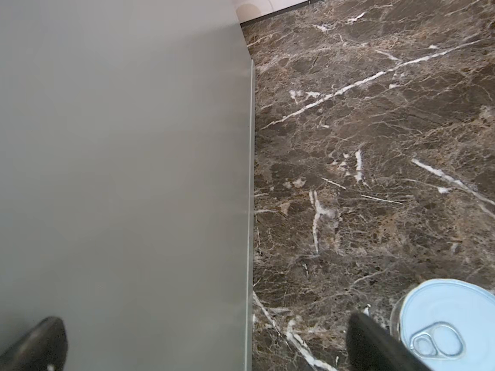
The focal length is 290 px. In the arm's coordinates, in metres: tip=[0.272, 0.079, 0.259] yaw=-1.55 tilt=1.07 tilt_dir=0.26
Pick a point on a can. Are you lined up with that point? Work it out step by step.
Can: at (457, 326)
Where the gripper would land if lowered straight down: (302, 347)
Gap right in the image ≈ 0.119 m
Gap up in the image ≈ 0.009 m
Image right, in the arm's axes = (cos(yaw), sin(yaw)) = (cos(-1.55), sin(-1.55)) = (0.021, -1.000)
Image up, in the arm's axes = (-sin(yaw), cos(yaw)) = (1.000, 0.021)
Move = gap right · image right + gap up · image up = 0.119 · (0.021, -1.000) + 0.009 · (1.000, 0.021) = (0.011, -0.119) m
Goal = tip + move = (0.272, 0.079) + (0.011, -0.119) = (0.283, -0.040) m
Length of the move = √(0.011² + (-0.119)²) = 0.120 m
Lined up (within 0.02 m)? 0.120 ≥ 0.02, so no
